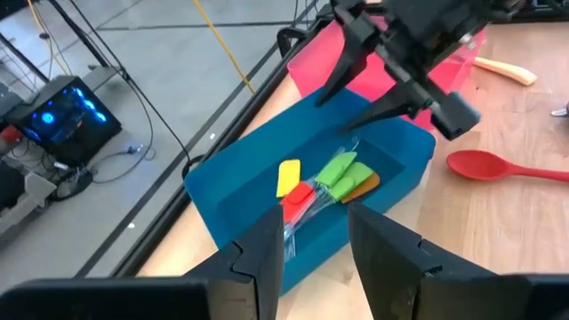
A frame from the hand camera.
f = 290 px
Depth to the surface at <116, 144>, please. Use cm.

approx. 216.9 centimeters

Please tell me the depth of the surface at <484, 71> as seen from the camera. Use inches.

approx. 17.6 inches

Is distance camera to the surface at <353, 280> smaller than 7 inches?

no

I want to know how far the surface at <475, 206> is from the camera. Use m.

approx. 0.315 meters

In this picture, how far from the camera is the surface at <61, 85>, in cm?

approx. 196.8 centimeters

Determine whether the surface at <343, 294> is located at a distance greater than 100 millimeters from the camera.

yes

